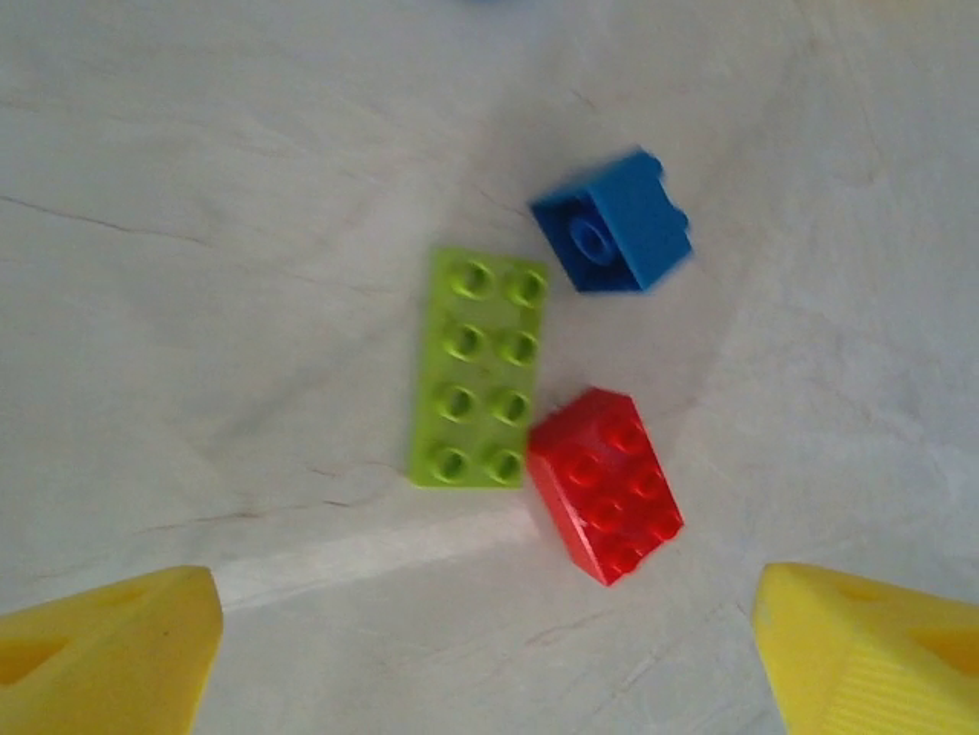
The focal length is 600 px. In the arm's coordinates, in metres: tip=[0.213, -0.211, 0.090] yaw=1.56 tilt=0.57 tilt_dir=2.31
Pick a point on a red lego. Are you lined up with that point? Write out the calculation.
Red lego: pixel (608, 483)
Where the gripper would land: (364, 482)
Error right in the image: about 0.063 m
Error up in the image: about -0.002 m
Image right, in the arm's axes = (cos(yaw), sin(yaw)) = (cos(1.56), sin(1.56)) = (0.011, 1.000)
Image up, in the arm's axes = (-sin(yaw), cos(yaw)) = (-1.000, 0.011)
Move = error right * image right + error up * image up = 0.063 * (0.011, 1.000) + (-0.002) * (-1.000, 0.011) = (0.003, 0.063) m
New position = tip + move = (0.213, -0.211) + (0.003, 0.063) = (0.216, -0.148) m
Distance to move = sqrt(0.003^2 + 0.063^2) = 0.063 m
Lined up (within 0.02 m)? 0.063 >= 0.02, so no
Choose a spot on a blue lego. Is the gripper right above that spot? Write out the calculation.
Blue lego: pixel (612, 241)
Where the gripper would land: (364, 482)
Error right in the image: about 0.059 m
Error up in the image: about 0.063 m
Image right, in the arm's axes = (cos(yaw), sin(yaw)) = (cos(1.56), sin(1.56)) = (0.011, 1.000)
Image up, in the arm's axes = (-sin(yaw), cos(yaw)) = (-1.000, 0.011)
Move = error right * image right + error up * image up = 0.059 * (0.011, 1.000) + 0.063 * (-1.000, 0.011) = (-0.062, 0.060) m
New position = tip + move = (0.213, -0.211) + (-0.062, 0.060) = (0.151, -0.151) m
Distance to move = sqrt((-0.062)^2 + 0.060^2) = 0.086 m
Lined up (within 0.02 m)? 0.086 >= 0.02, so no
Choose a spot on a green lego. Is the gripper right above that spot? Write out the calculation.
Green lego: pixel (484, 368)
Where the gripper would land: (364, 482)
Error right in the image: about 0.030 m
Error up in the image: about 0.030 m
Image right, in the arm's axes = (cos(yaw), sin(yaw)) = (cos(1.56), sin(1.56)) = (0.011, 1.000)
Image up, in the arm's axes = (-sin(yaw), cos(yaw)) = (-1.000, 0.011)
Move = error right * image right + error up * image up = 0.030 * (0.011, 1.000) + 0.030 * (-1.000, 0.011) = (-0.030, 0.030) m
New position = tip + move = (0.213, -0.211) + (-0.030, 0.030) = (0.183, -0.181) m
Distance to move = sqrt((-0.030)^2 + 0.030^2) = 0.042 m
Lined up (within 0.02 m)? 0.042 >= 0.02, so no
